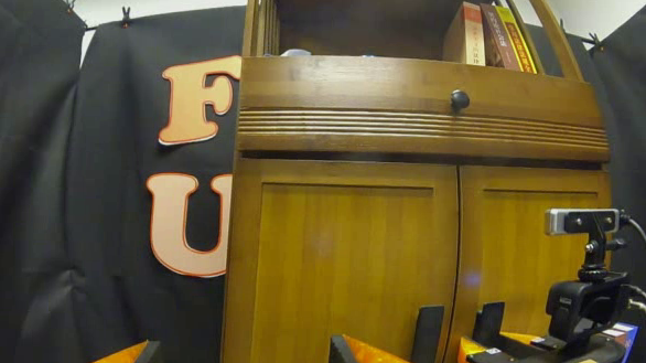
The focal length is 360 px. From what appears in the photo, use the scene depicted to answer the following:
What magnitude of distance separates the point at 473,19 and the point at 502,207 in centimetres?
50.3

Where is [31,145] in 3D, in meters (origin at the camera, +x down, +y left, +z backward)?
(-0.114, 0.750, -0.685)

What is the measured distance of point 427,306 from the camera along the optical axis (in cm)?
37.5

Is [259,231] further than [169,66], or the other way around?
[169,66]

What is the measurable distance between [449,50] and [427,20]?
0.546 feet

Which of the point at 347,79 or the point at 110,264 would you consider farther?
the point at 110,264

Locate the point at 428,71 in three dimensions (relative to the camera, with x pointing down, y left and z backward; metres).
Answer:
(-0.171, -0.153, -0.458)

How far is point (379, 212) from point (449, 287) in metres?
0.140

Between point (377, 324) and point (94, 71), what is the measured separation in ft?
3.922

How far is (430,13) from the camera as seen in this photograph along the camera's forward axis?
2.767ft

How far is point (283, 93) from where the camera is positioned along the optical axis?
443mm

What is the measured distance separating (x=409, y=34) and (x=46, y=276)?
1.273 meters

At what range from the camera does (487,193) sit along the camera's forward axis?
426 mm

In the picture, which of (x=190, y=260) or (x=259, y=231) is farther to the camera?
(x=190, y=260)

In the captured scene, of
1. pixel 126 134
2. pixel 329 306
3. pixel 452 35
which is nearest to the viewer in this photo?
pixel 329 306

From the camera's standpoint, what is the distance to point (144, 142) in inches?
37.62

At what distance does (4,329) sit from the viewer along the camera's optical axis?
19.59 inches

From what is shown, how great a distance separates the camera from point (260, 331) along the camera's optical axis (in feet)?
1.251

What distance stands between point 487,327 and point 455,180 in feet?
0.695

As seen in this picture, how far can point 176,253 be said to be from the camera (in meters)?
0.894

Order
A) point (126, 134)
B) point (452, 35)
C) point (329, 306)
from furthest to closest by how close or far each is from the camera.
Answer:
point (126, 134)
point (452, 35)
point (329, 306)

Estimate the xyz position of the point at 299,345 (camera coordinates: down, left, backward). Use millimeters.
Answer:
(223, 19, -382)

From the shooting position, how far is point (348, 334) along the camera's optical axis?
38.9 cm
